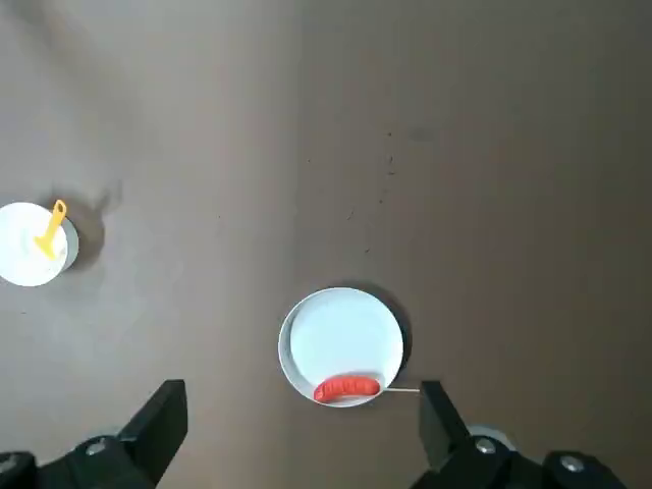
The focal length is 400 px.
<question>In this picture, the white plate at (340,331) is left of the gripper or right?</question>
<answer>right</answer>
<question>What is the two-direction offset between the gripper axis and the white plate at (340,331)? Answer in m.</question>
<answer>right by 0.027 metres, down by 0.123 metres</answer>
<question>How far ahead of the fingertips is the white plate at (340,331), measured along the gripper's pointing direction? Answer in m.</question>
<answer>0.425 metres</answer>
